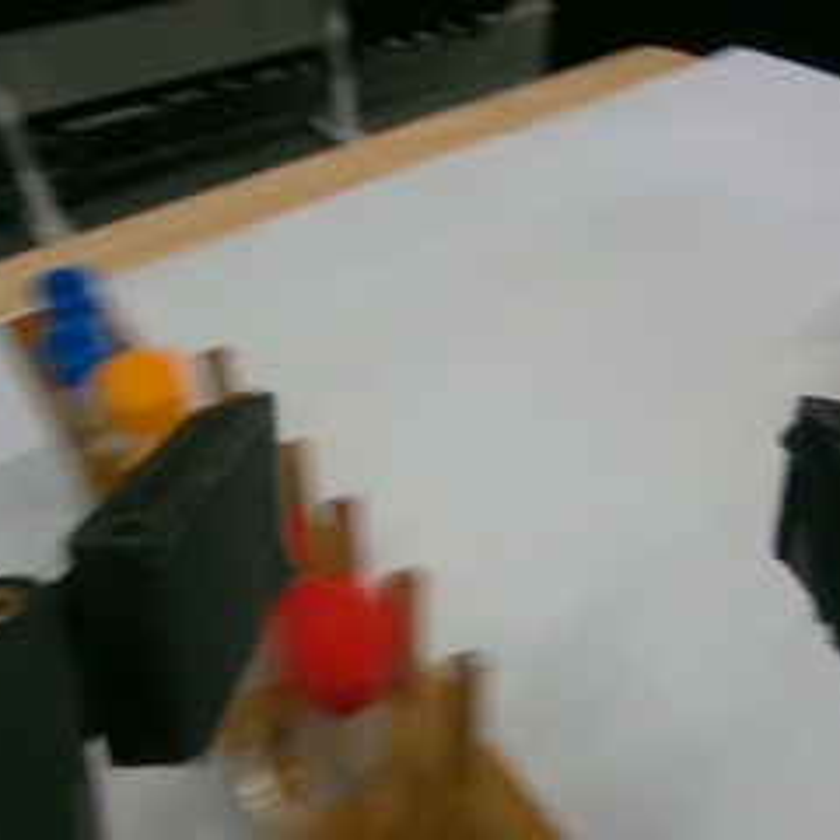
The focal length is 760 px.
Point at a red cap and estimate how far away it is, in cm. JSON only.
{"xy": [334, 635], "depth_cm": 16.6}
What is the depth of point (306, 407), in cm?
35.5
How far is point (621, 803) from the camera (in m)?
0.23
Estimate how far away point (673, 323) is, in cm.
40.1
